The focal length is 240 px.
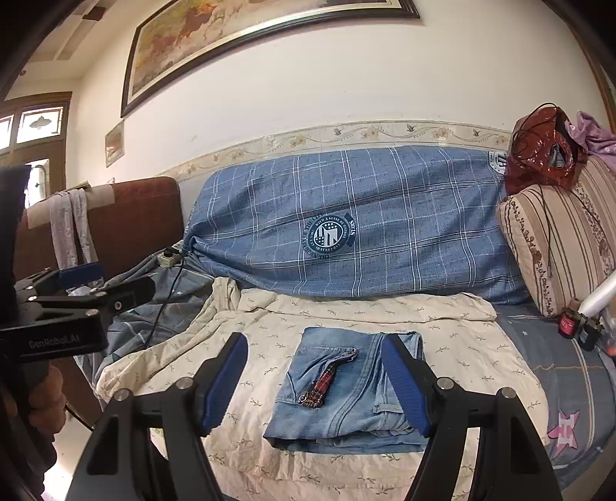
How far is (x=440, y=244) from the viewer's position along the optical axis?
22.58 inches

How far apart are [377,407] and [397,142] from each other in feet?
3.012

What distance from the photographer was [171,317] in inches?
21.33

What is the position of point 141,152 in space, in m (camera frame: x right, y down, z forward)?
(-1.128, -0.781, 1.105)

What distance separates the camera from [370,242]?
0.636 meters

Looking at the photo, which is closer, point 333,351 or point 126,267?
point 333,351

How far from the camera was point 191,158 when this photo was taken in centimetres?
103.8

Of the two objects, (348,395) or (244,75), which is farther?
(244,75)

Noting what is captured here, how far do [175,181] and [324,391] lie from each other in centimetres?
131.9

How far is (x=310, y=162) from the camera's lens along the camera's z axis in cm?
70.2

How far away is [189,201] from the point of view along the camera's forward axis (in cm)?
112.7

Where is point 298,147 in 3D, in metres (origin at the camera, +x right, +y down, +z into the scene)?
(-0.058, -0.525, 0.904)

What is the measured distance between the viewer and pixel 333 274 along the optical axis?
65.5cm

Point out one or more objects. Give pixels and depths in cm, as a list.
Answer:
- pants [339,389]: 28.1 cm

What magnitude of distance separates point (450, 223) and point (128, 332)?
0.864 meters

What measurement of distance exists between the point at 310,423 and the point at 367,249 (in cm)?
49.2

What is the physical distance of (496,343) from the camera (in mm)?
348

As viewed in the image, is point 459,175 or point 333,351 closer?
point 333,351
